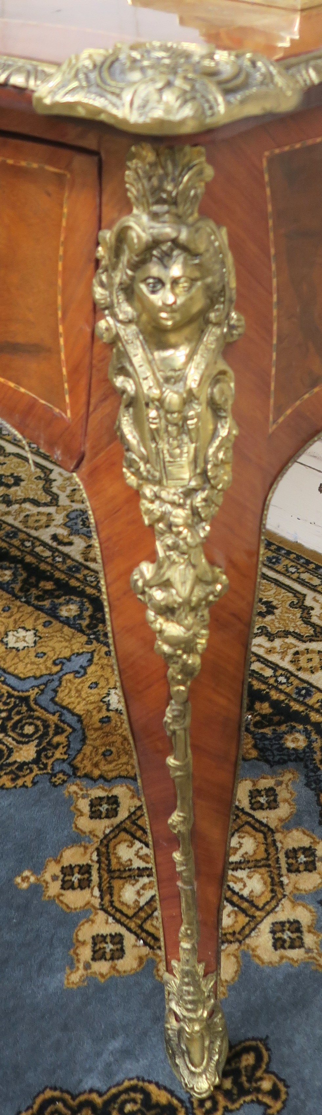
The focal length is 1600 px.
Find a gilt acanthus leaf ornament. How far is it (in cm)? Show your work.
Pixel: (174, 485)
Endpoints: (161, 151), (194, 1094)
Span in pixels = sqrt((194 - 161)^2 + (1094 - 151)^2) = 944 px
Physical span ≈ 62.5 cm
Distance from the camera = focal length * physical span / span in pixels = 1600 * 62.5 / 944 = 105.9 cm
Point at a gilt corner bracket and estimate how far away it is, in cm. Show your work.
Pixel: (167, 87)
Endpoints: (36, 89), (299, 87)
Span in pixels = sqrt((299 - 36)^2 + (89 - 87)^2) = 263 px
Physical span ≈ 15.9 cm
Distance from the camera = focal length * physical span / span in pixels = 1600 * 15.9 / 263 = 96.7 cm
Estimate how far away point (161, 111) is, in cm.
93.8
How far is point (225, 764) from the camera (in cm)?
126.4
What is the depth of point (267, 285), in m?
1.106
